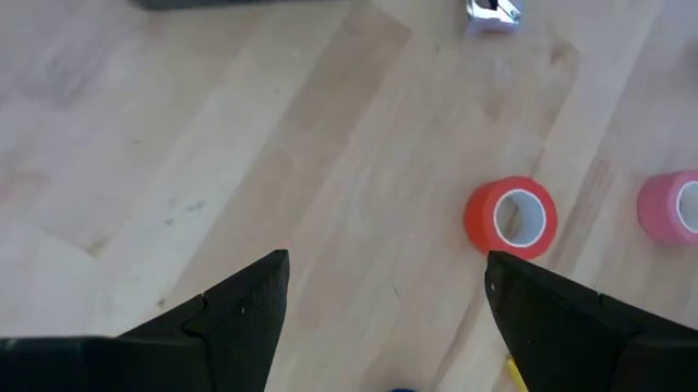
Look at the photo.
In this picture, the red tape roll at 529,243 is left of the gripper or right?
Right, judging by the image.
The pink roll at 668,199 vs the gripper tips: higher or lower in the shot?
The pink roll at 668,199 is higher in the shot.
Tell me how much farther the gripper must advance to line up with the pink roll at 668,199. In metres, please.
0.171 metres from the fingertips.
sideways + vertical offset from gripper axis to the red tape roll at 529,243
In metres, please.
Shift 0.115 metres to the right and 0.059 metres down.
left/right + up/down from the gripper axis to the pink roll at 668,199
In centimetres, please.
The alignment correction needed for the pink roll at 668,199 in the gripper's frame is 24.6 centimetres to the right and 4.1 centimetres down.
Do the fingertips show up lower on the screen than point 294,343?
No.
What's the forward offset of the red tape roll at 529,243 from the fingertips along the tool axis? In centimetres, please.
About 12.8 centimetres, forward only.
